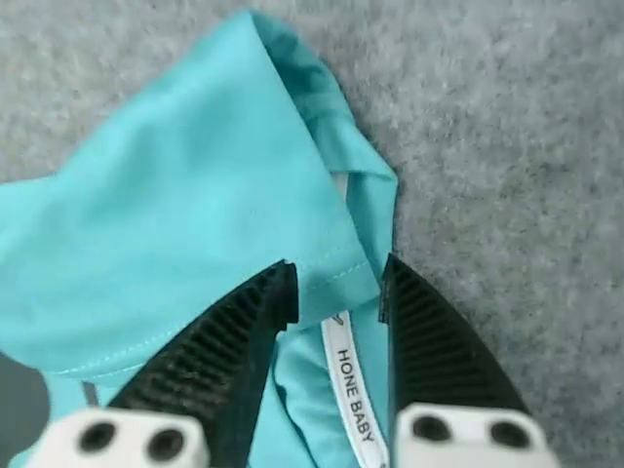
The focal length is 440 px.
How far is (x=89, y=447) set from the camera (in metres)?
0.074

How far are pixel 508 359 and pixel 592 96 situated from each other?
84mm

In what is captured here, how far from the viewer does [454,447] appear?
7.2 cm

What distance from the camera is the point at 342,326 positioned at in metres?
0.141

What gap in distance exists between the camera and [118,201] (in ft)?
0.476

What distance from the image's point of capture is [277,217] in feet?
0.460

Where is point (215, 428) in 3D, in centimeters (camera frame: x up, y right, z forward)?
(-3.6, -1.6, 8.0)

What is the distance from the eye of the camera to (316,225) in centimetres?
13.8

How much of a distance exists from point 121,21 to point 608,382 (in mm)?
198

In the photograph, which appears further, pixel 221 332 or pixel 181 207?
pixel 181 207

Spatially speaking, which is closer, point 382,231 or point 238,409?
point 238,409

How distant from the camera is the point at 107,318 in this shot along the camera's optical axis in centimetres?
15.0

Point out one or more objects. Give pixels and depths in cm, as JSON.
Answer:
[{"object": "white label", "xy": [351, 391], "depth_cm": 14.1}]

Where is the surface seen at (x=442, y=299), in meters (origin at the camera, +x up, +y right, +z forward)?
(-0.018, 0.034, 0.112)

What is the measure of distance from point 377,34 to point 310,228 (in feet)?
0.218

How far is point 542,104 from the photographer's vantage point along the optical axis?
13.5 cm

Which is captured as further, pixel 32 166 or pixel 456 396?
pixel 32 166
